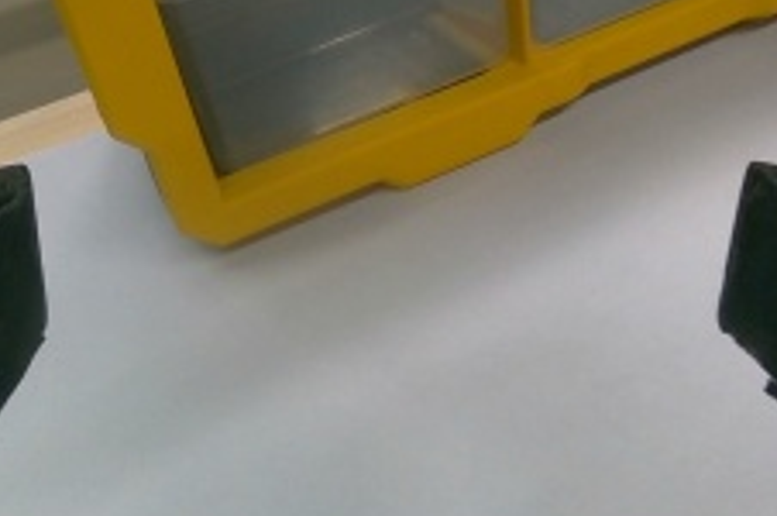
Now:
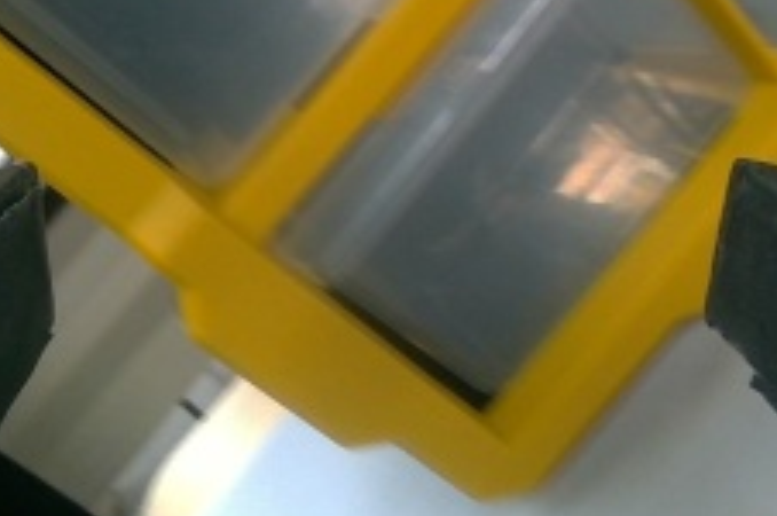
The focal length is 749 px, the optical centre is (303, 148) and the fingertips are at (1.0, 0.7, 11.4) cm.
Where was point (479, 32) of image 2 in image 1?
out of view
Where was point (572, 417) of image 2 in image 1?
[276, 209]
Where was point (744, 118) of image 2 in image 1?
[486, 76]
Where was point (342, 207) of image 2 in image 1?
out of view
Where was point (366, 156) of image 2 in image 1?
out of view
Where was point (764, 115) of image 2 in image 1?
[501, 79]
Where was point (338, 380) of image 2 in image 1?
[134, 78]
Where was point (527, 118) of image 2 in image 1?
[343, 15]
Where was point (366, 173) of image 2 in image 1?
out of view
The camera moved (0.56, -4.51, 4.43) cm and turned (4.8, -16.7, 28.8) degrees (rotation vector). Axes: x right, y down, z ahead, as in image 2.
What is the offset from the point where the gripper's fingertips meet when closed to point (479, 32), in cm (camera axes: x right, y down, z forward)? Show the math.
In image 1: out of view, so can't triangulate
Depth ≈ 16.7 cm
Right of the camera = (x − centre x) × depth ÷ focal length = (479 − 303) × 16.7 ÷ 749 = 3.9 cm
Down from the camera = (y − centre y) × depth ÷ focal length = (32 − 148) × 16.7 ÷ 749 = -2.6 cm
Offset = (right, down, depth) − fingertips = (3.9, -2.6, 16.7) − (1.0, 0.7, 11.4) = (2.9, -3.3, 5.3) cm
Between the fingers? no
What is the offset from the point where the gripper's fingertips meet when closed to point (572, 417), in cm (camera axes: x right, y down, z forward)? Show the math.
In image 1: (276, 209)
Lens distortion: small
With the camera's turn undone = (276, 209) rotated by (-4.8, 16.7, -28.8) degrees = (541, 224)
Disparity in y = 224 − 417 = -193 px
Pixels from centre = 224 − 148 = 76 px
Depth = (focal length × move down − pixels from centre × move ahead) ÷ disparity = (749 × (-4.51) − 76 × 4.43) ÷ (-193) = (-3377.99 − 336.68) ÷ (-193) = -3714.67 ÷ (-193) = 19.2 cm
Right of the camera = (x − centre x) × depth ÷ focal length = (572 − 303) × 19.2 ÷ 749 = 6.9 cm
Down from the camera = (y − centre y) × depth ÷ focal length = (417 − 148) × 19.2 ÷ 749 = 6.9 cm
Offset = (right, down, depth) − fingertips = (6.9, 6.9, 19.2) − (1.0, 0.7, 11.4) = (5.9, 6.2, 7.8) cm
Between the fingers? no
